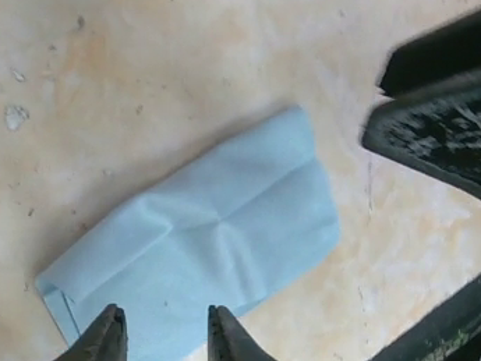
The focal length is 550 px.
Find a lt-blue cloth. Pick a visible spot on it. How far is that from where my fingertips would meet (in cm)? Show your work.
Where the fingertips would meet: pixel (168, 320), depth ≈ 14.9 cm
Lt-blue cloth: pixel (239, 222), depth ≈ 22.8 cm
Forward = object depth − fingertip depth = 22.8 − 14.9 = 7.9 cm
Right of the fingertips ≈ 3.0 cm
Down from the fingertips ≈ -3.1 cm
Straight-line distance = √(forward² + right² + down²) = √(7.9² + 3.0² + (-3.1)²) = 9.0 cm
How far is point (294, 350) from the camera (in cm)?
24.5
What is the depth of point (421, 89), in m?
0.123
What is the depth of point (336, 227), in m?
0.253
